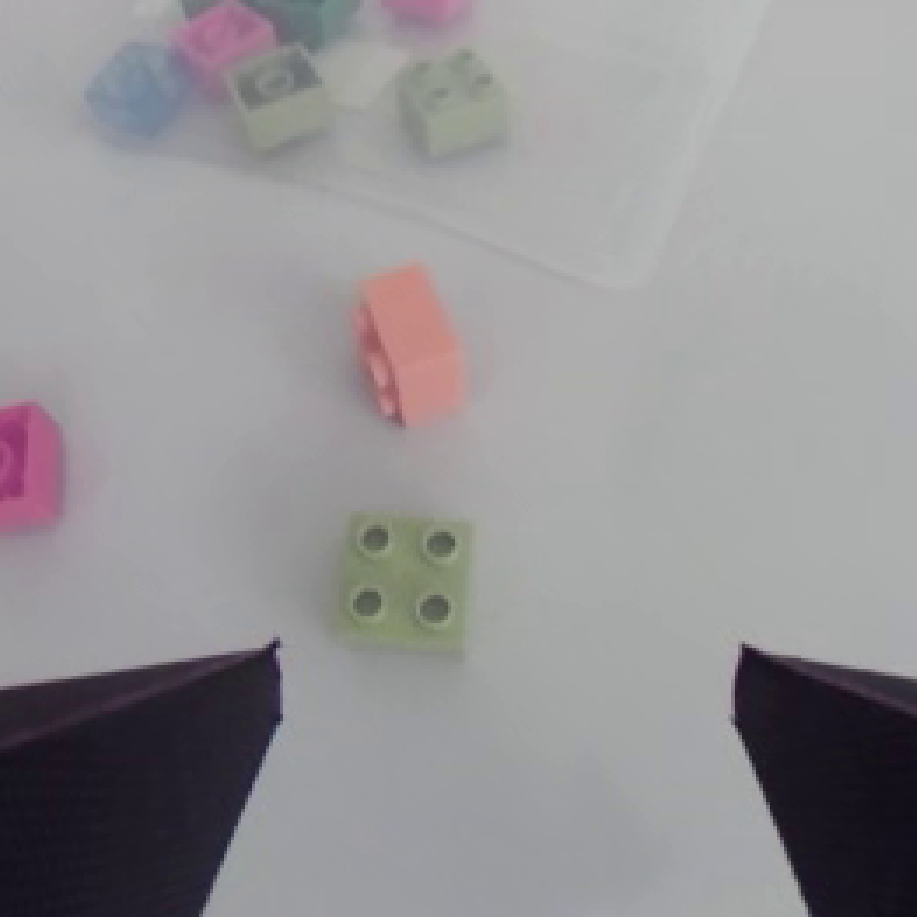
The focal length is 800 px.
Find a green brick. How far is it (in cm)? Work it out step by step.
Pixel: (411, 575)
Edge pixels: (401, 646), (410, 520)
Size in pixels = √((410 − 401)² + (646 − 520)²) = 126 px
Actual size ≈ 3.1 cm
Distance from the camera = focal length × actual size ÷ size in pixels = 800 × 3.1 ÷ 126 = 19.7 cm
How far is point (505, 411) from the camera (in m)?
0.230
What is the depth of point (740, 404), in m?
0.234
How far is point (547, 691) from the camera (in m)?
0.198
